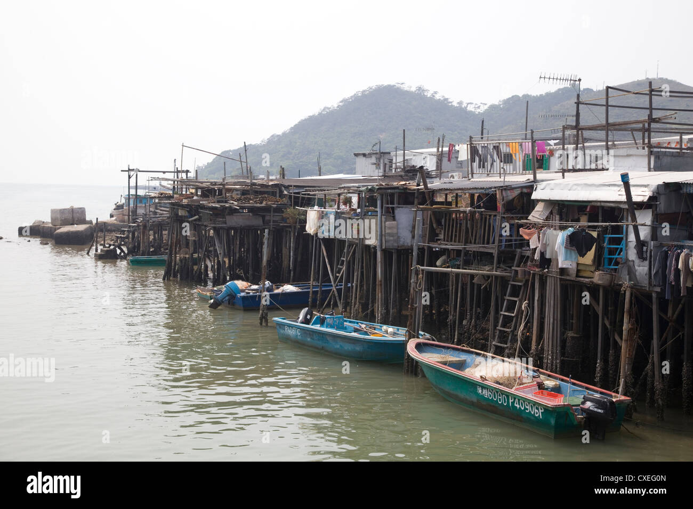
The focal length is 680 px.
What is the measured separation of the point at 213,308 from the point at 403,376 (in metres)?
11.2

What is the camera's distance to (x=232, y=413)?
1414cm

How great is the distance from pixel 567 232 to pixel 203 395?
8.83m

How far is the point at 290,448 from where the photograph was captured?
12.4m

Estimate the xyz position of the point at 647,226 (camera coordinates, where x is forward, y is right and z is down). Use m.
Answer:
(13.59, 6.00, -0.56)

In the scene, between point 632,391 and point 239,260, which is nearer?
point 632,391

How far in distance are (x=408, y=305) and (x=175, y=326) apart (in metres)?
7.92

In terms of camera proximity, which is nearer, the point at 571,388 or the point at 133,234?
the point at 571,388

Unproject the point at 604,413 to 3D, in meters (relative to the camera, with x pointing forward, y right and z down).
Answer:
(11.92, 4.52, 2.79)

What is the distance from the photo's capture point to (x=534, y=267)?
15523 millimetres

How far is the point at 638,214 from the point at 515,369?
4.08m

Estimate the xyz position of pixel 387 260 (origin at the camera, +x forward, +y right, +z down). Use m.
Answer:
(23.81, 1.42, 0.20)

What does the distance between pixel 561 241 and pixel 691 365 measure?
138 inches

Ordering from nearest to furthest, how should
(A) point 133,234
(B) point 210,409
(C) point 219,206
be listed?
1. (B) point 210,409
2. (C) point 219,206
3. (A) point 133,234

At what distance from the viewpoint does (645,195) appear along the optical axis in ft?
44.3

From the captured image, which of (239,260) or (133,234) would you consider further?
(133,234)

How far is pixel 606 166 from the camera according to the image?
20.5m

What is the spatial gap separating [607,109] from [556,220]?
11.8 ft

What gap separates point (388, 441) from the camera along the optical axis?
12.8 m

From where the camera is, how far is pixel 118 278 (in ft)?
117

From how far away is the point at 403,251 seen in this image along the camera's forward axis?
2241 cm

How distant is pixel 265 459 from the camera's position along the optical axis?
11898mm
